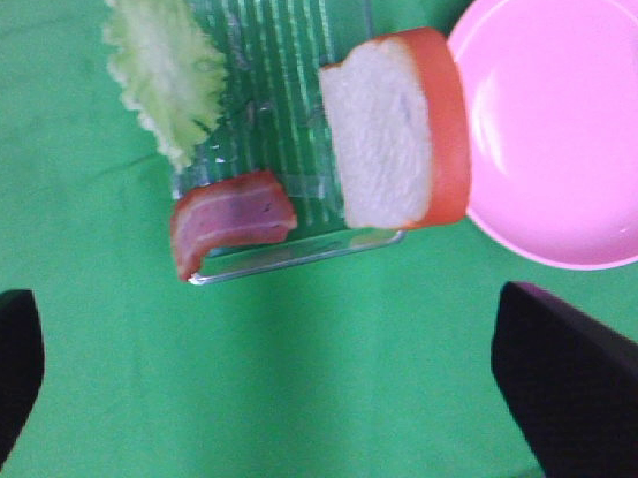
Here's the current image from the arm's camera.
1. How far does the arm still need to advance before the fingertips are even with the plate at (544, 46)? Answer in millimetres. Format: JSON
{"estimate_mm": 292}
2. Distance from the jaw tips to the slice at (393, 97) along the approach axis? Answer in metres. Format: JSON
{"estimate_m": 0.169}
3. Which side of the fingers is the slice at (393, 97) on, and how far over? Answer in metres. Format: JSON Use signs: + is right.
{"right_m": 0.064}
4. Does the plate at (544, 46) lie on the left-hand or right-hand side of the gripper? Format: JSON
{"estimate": "right"}
